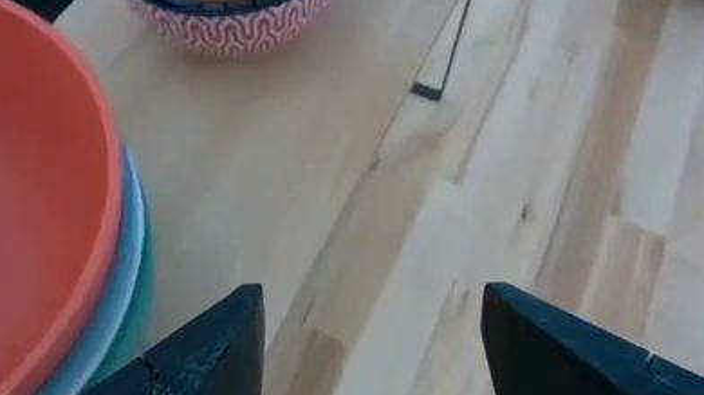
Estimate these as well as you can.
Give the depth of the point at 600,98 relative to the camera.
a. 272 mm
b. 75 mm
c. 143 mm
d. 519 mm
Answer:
d.
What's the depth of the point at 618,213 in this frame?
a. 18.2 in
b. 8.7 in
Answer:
a.
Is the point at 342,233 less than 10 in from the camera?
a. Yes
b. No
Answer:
b.
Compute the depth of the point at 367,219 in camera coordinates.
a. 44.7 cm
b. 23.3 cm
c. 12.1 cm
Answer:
a.
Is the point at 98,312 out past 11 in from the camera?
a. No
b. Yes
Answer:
a.
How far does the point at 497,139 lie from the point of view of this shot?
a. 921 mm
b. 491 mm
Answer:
b.
